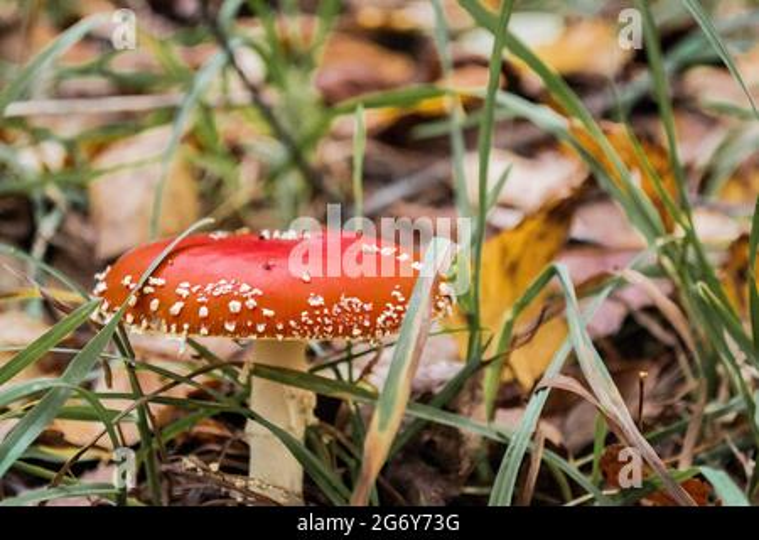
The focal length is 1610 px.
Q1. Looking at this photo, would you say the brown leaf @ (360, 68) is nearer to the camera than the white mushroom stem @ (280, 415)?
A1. no

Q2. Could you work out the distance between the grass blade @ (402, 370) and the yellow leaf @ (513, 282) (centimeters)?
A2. 23.0

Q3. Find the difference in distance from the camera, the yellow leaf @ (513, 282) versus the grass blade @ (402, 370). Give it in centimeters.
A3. 22.3

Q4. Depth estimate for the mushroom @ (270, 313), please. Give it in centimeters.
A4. 49.5

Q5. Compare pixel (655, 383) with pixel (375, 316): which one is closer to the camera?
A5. pixel (375, 316)

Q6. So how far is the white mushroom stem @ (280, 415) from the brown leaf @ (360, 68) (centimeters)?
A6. 52.0

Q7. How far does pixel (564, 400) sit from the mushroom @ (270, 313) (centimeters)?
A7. 15.8

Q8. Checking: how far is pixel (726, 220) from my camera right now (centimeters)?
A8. 79.6

